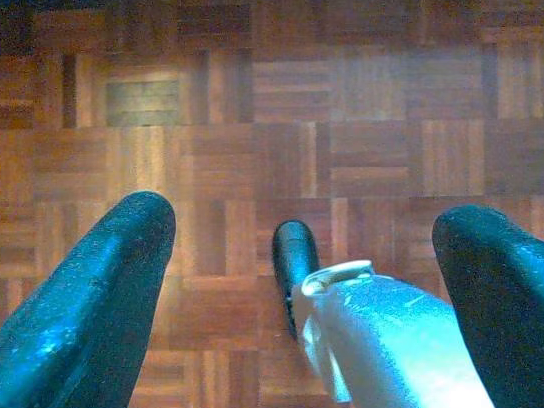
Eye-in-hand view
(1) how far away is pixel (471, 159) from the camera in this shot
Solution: Approx. 66.4 cm
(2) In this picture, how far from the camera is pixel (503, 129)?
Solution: Approx. 66.5 cm
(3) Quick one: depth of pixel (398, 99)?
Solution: Approx. 66.4 cm
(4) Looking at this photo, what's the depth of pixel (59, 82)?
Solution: Approx. 67.9 cm
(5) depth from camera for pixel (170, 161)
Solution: Approx. 67.8 cm
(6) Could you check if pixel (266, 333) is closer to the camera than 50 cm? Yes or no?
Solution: No
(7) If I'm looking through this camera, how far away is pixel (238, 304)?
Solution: Approx. 67.7 cm
